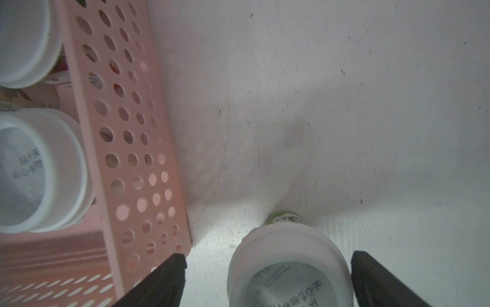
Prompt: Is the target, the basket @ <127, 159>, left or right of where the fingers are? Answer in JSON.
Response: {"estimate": "left"}

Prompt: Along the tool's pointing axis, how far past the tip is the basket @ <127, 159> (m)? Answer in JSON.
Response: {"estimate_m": 0.031}

